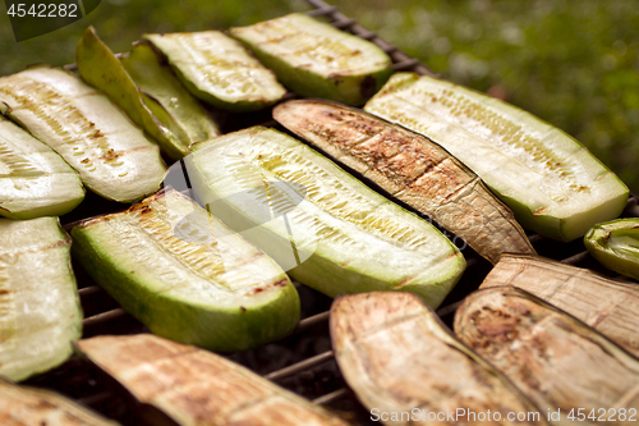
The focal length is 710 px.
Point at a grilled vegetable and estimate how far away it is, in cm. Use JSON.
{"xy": [321, 219], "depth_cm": 35.3}
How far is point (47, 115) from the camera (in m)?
0.410
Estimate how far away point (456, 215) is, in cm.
36.3
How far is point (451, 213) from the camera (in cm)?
36.4
